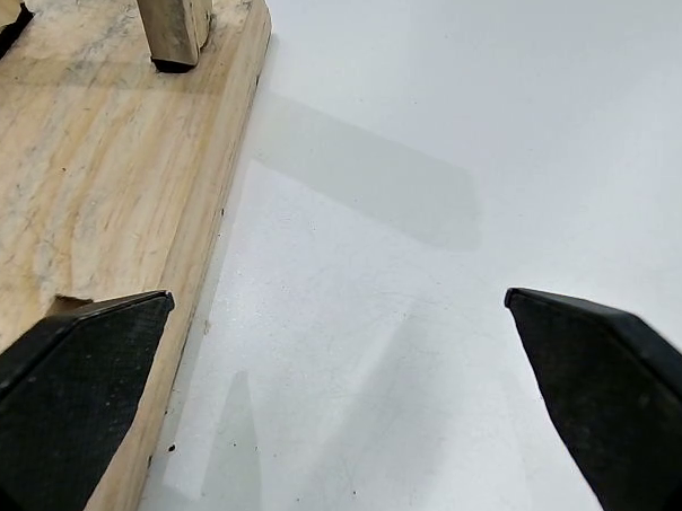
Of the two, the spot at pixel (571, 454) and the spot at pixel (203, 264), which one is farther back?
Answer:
Probably the spot at pixel (203, 264).
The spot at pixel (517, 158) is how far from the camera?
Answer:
The camera is 16.0cm from the spot at pixel (517, 158).
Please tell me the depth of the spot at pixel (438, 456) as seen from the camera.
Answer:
About 10.9cm from the camera.
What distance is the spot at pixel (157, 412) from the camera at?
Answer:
Somewhere near 11.3cm.
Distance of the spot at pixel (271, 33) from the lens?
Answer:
20.1cm or so.
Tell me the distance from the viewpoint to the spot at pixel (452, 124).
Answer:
Close to 17.0cm.
